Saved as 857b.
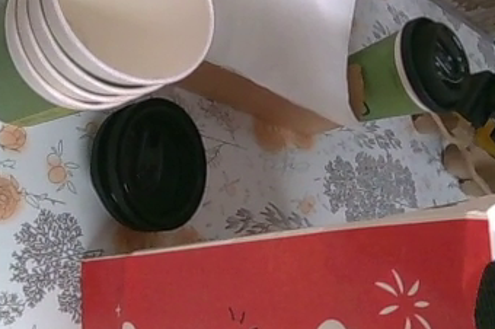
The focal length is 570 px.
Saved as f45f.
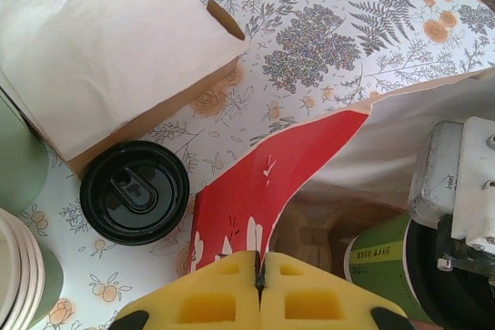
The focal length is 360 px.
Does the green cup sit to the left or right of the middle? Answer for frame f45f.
Left

